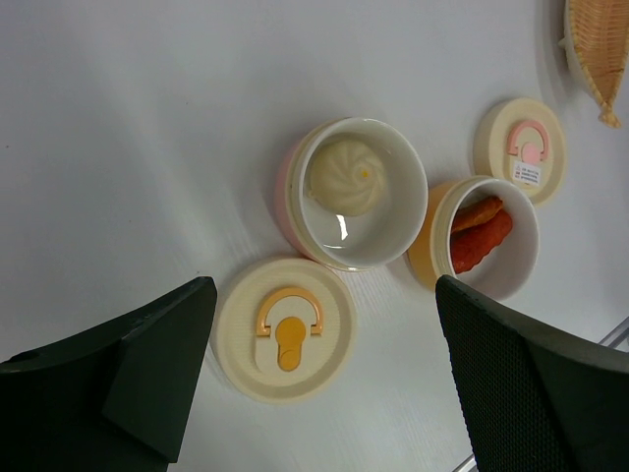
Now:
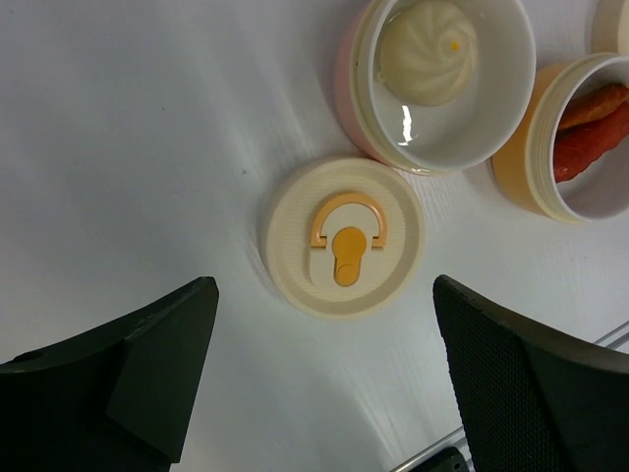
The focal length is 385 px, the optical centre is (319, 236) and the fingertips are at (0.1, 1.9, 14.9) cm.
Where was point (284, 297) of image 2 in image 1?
[233, 384]
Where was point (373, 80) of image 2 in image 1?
[306, 196]
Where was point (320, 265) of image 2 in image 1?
[265, 352]
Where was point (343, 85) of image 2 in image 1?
[281, 201]
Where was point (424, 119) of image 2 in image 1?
[348, 225]
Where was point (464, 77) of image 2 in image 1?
[375, 195]
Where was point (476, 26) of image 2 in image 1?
[381, 159]
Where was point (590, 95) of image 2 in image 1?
[475, 205]
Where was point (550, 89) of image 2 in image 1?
[443, 202]
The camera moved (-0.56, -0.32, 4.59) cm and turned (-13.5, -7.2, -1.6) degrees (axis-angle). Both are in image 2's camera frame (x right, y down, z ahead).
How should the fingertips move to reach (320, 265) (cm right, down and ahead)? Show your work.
Match in image 1: (265, 352)
Lens distortion: small
Corrected for the turn = (265, 352) rotated by (13.5, 7.2, 1.6) degrees = (313, 256)
Parallax in y = 256 − 265 = -9 px, too small to triangulate
Depth by eye ≈ 26.0 cm
Right of the camera = (x − centre x) × depth / focal length = (320 − 319) × 26.0 / 385 = 0.1 cm
Down from the camera = (y − centre y) × depth / focal length = (265 − 236) × 26.0 / 385 = 2.0 cm
From the fingertips = (right, down, depth) − fingertips = (0.1, 2.0, 26.0) − (0.1, 1.9, 14.9) = (0.0, 0.1, 11.1) cm
Between the fingers? no
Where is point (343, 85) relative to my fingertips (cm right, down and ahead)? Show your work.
Match in image 1: (281, 201)
Lens distortion: small
Corrected for the turn = (281, 201) rotated by (13.5, 7.2, 1.6) degrees = (331, 106)
Parallax in y = 106 − 85 = 21 px
Pixels from centre = 106 − 236 = -130 px
Depth = (focal length × move down − pixels from centre × move ahead) / parallax = (385 × (-0.32) − (-130) × 4.59) / 21 = (-123.2 − (-596.7)) / 21 = 473.5 / 21 = 22.5 cm
Right of the camera = (x − centre x) × depth / focal length = (343 − 319) × 22.5 / 385 = 1.4 cm
Down from the camera = (y − centre y) × depth / focal length = (85 − 236) × 22.5 / 385 = -8.8 cm
From the fingertips = (right, down, depth) − fingertips = (1.4, -8.8, 22.5) − (0.1, 1.9, 14.9) = (1.3, -10.7, 7.6) cm
Between the fingers? no
